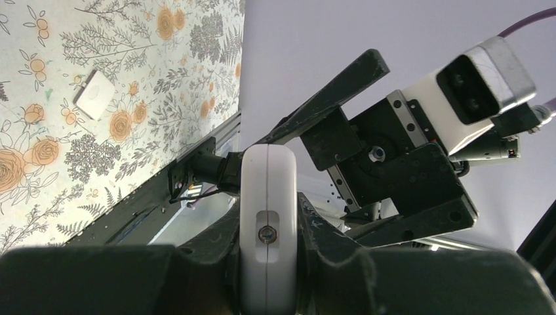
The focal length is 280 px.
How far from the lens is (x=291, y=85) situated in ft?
2.687

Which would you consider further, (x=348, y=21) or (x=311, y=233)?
(x=348, y=21)

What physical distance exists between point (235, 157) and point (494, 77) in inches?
18.61

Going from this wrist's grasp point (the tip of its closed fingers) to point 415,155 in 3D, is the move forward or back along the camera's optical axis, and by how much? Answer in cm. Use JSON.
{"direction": "forward", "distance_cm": 5.7}

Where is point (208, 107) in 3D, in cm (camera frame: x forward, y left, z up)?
(64.0, 16.2, 12.1)

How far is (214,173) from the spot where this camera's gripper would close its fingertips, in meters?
0.460

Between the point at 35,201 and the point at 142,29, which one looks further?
the point at 142,29

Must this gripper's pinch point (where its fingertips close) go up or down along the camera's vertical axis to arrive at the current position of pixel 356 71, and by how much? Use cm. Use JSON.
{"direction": "up", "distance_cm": 8.3}

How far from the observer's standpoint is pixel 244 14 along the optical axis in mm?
733

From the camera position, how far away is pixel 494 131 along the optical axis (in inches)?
8.91

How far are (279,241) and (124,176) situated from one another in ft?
1.299

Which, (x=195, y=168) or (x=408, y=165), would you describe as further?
(x=195, y=168)

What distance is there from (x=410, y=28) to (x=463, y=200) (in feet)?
2.157

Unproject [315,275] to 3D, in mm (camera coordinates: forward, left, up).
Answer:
(73, -9, -30)

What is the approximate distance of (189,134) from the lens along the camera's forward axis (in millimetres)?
576

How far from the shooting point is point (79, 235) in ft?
1.126

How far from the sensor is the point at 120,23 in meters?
0.340

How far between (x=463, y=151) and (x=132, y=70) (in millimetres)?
397

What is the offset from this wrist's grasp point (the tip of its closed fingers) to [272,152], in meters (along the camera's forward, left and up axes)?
(-0.066, 0.000, 0.021)

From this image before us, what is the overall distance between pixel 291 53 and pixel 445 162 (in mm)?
664

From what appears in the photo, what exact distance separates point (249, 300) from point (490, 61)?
0.180 metres

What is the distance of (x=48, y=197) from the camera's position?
0.958ft

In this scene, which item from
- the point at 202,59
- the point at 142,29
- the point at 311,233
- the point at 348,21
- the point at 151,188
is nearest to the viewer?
the point at 311,233

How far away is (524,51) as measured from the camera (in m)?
0.667

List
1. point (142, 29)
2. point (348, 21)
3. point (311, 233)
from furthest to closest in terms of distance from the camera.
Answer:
point (348, 21) → point (142, 29) → point (311, 233)

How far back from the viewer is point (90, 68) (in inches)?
12.19

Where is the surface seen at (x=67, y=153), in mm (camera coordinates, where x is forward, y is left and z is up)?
(303, 230, 8)
